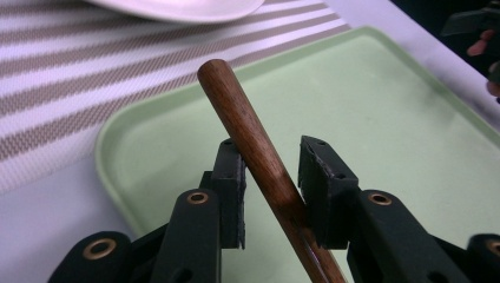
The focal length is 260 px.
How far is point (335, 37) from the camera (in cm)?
28.2
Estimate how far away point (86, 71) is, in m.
0.154
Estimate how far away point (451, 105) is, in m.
0.326
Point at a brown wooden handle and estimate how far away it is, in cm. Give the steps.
Location: (248, 126)
Edges: (256, 182), (284, 167)
Span in the image = sqrt((284 - 256)**2 + (182 - 167)**2) = 32 px
True span ~ 1.1 cm
Depth = focal length * true span / span in the image = 260 * 1.1 / 32 = 8.9 cm
